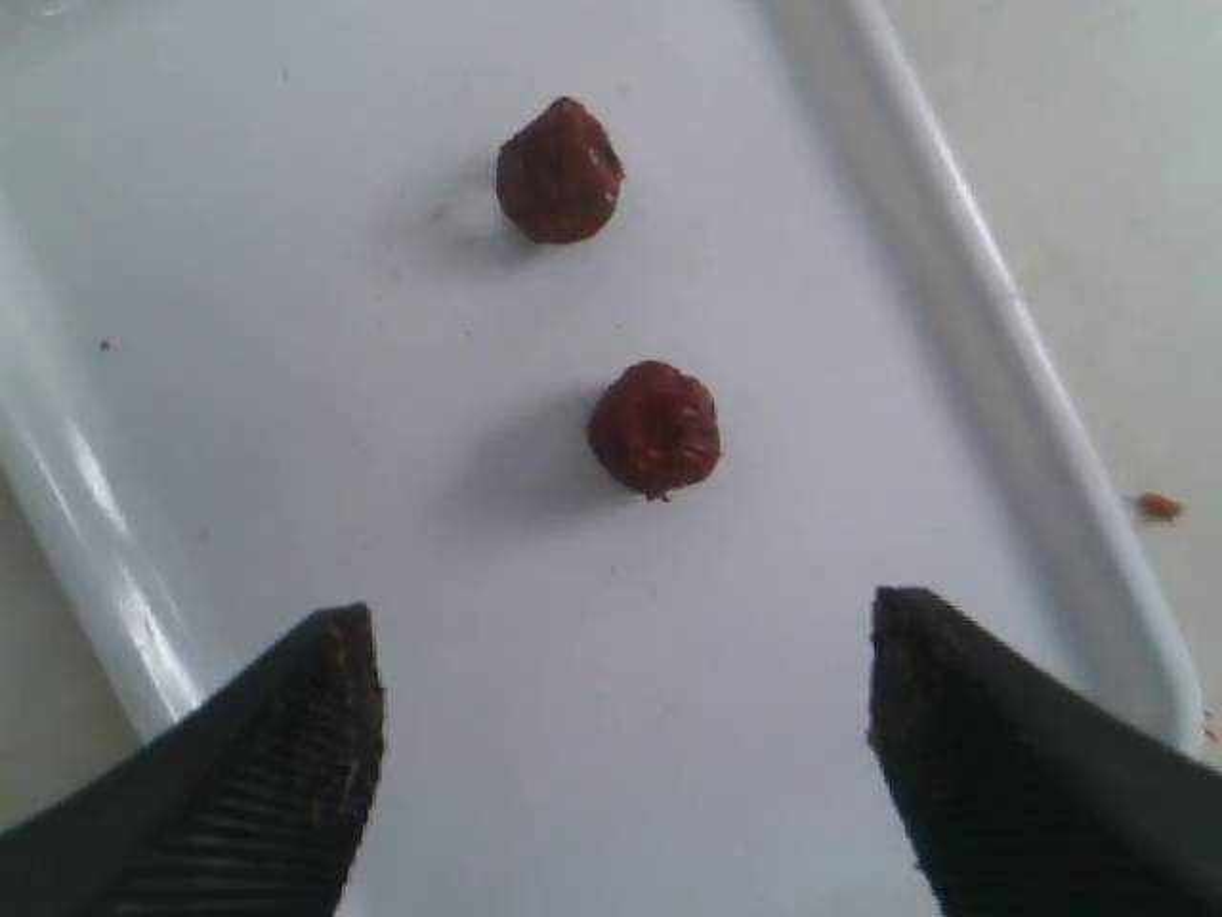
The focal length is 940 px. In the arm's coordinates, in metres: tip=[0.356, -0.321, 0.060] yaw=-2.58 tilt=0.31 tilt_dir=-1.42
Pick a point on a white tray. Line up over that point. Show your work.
White tray: at (333, 405)
Going straight down, the gripper lands at: (569, 539)
Gap right in the image ≈ -0.048 m
Gap up in the image ≈ 0.028 m
Image right, in the arm's axes = (cos(yaw), sin(yaw)) = (cos(-2.58), sin(-2.58)) = (-0.846, -0.533)
Image up, in the arm's axes = (-sin(yaw), cos(yaw)) = (0.533, -0.846)
Move = gap right × image right + gap up × image up = -0.048 × (-0.846, -0.533) + 0.028 × (0.533, -0.846) = (0.056, 0.002) m
Goal = tip + move = (0.356, -0.321) + (0.056, 0.002) = (0.412, -0.319) m
Length of the move = √(0.056² + 0.002²) = 0.056 m
Lined up to begin with (within 0.02 m)? 0.056 ≥ 0.02, so no
